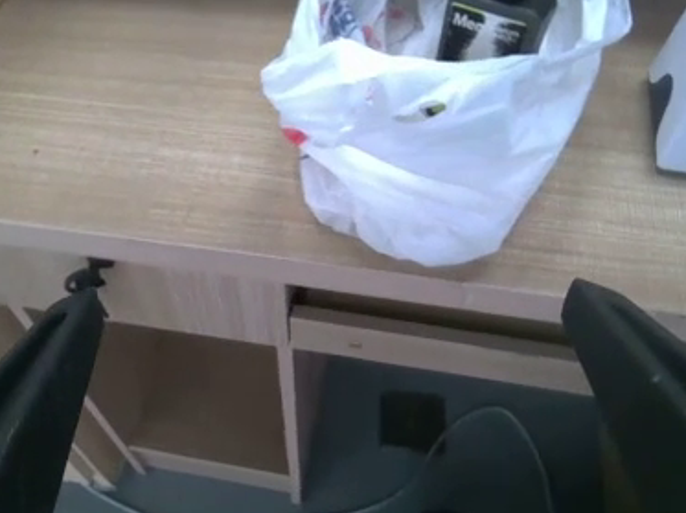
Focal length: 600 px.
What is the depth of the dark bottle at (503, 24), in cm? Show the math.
True size ≈ 6.1 cm
Edges: (444, 24), (547, 24)
Apparent size = 547 - 444 = 103 px
Depth = focal length × true size / apparent size = 600 × 6.1 / 103 = 35.5 cm
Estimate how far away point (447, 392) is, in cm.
104.0
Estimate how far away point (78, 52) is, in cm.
49.3
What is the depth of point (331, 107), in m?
0.282
